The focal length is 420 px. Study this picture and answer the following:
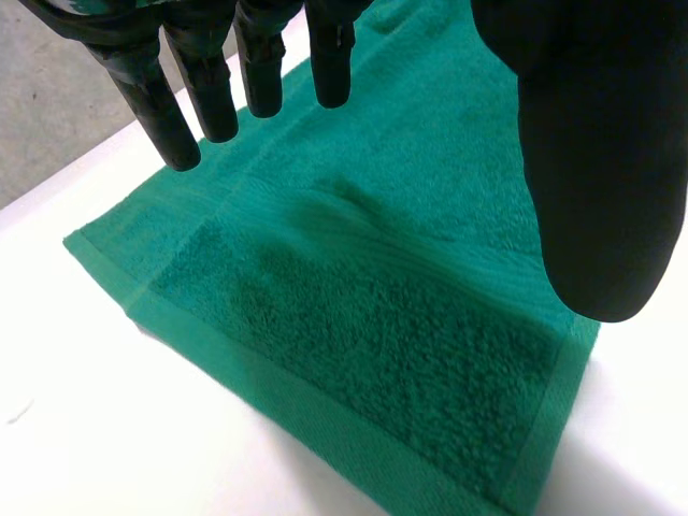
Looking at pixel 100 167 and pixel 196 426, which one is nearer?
pixel 196 426

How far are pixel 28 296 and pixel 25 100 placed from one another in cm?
44.5

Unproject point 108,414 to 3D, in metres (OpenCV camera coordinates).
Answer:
(-0.109, 0.071, 0.193)

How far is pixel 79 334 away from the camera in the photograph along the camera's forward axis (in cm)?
25.2

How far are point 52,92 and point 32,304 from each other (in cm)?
47.1

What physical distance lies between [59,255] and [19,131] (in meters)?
0.396

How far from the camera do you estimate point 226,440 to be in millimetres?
161

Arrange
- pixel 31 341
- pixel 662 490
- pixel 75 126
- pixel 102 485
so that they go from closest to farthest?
pixel 662 490 < pixel 102 485 < pixel 31 341 < pixel 75 126

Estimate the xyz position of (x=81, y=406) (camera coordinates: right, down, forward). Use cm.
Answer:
(-12.9, 7.1, 20.4)

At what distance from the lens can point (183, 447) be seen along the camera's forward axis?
0.166m

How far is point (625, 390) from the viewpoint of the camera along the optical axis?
0.449 feet

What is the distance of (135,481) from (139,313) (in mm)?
97

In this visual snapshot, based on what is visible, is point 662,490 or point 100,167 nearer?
point 662,490

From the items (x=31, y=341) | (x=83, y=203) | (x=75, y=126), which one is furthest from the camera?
(x=75, y=126)

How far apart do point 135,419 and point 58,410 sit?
2.26 inches

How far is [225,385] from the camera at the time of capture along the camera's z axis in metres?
0.179

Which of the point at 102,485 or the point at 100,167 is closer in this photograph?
the point at 102,485

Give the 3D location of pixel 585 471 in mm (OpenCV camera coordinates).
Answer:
(72, 63, 124)

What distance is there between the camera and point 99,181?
50.6cm

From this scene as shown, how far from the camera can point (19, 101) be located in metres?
0.611

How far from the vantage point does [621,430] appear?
0.425 feet

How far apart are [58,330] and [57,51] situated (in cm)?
55.0

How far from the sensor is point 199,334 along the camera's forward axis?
0.205 metres
